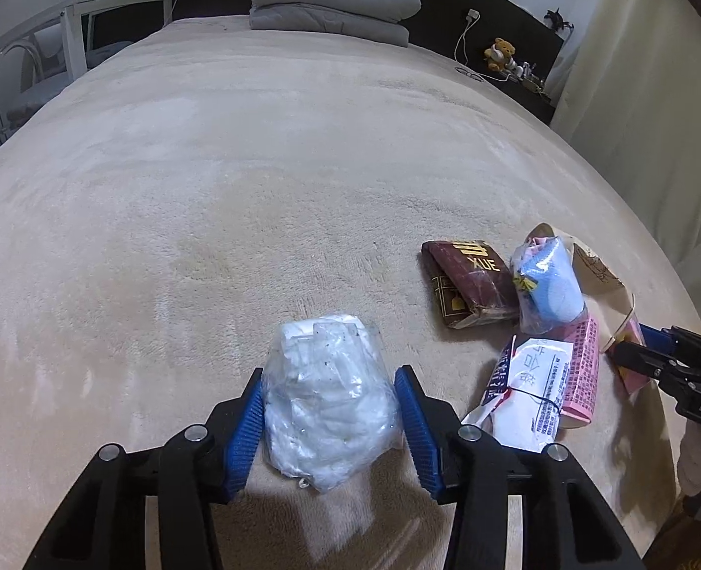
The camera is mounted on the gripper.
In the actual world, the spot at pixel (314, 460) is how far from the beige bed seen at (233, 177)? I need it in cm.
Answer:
16cm.
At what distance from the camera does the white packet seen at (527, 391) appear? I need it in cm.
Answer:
11cm.
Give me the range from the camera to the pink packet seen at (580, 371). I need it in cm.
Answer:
12cm.
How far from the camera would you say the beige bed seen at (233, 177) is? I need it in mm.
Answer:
166mm.
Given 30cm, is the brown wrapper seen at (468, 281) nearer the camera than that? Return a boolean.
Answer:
True
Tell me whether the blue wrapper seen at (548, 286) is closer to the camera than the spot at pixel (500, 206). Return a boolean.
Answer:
True
